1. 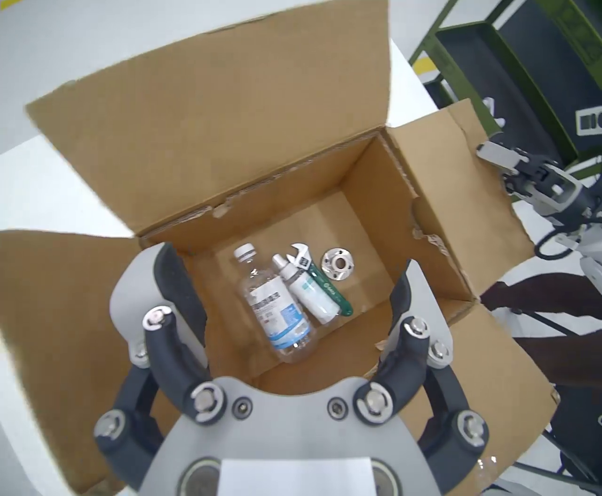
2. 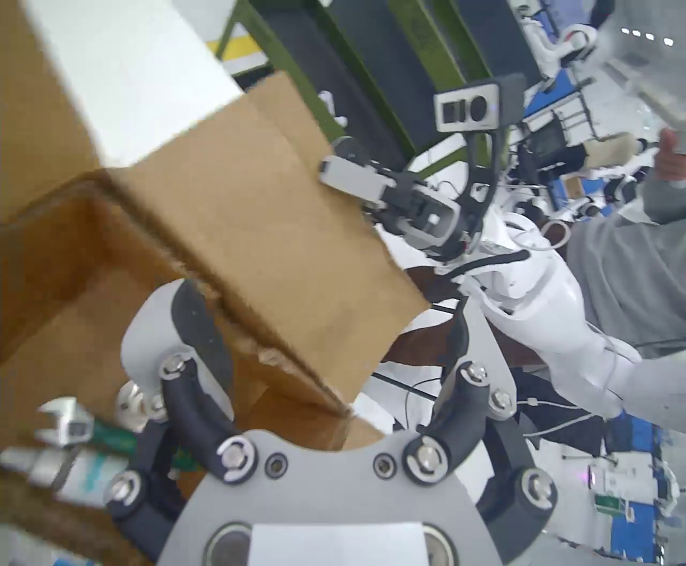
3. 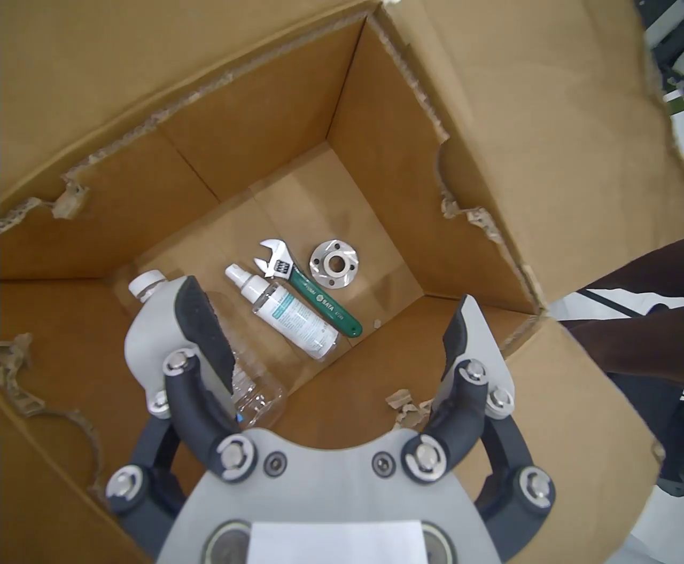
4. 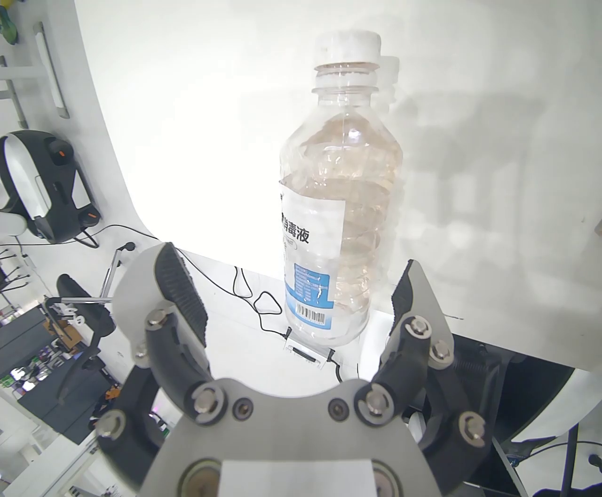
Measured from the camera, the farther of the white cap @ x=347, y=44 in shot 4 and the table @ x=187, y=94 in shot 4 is the table.
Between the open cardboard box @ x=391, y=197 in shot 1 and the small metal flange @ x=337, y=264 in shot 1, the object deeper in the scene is the small metal flange.
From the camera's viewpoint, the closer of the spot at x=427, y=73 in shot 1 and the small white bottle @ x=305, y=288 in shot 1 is the small white bottle @ x=305, y=288 in shot 1.
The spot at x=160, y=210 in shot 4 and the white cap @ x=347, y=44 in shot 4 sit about 10.3 inches from each other.
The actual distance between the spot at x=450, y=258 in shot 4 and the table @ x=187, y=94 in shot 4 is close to 9.4 inches.
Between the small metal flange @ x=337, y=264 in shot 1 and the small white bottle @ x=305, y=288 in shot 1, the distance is 3.2 inches.
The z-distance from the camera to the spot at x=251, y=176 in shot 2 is 6.5 inches.
